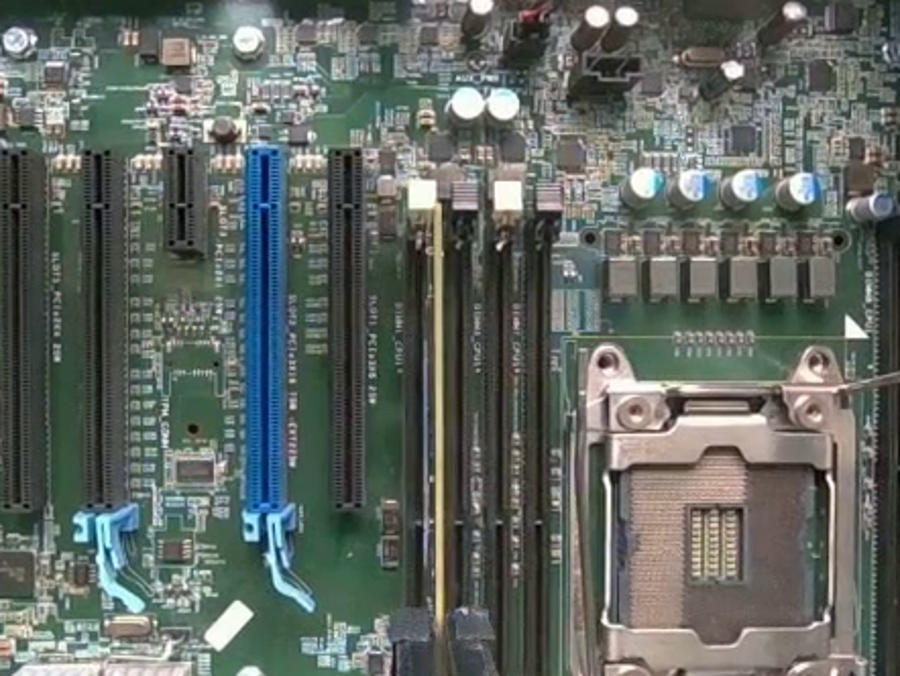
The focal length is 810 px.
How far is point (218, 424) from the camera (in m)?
0.207
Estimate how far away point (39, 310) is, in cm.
20.1
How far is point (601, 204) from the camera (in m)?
0.209
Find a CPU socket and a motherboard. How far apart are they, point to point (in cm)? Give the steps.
CPU socket: at (715, 491), depth ≈ 20.7 cm
Motherboard: at (377, 308), depth ≈ 20.7 cm
Difference in the image plane ≈ 10.0 cm
Depth difference = 20.7 − 20.7 = 0.0 cm
Straight-line distance = √(difference in the image plane² + depth difference²) = √(10.0² + 0.0²) = 10.0 cm
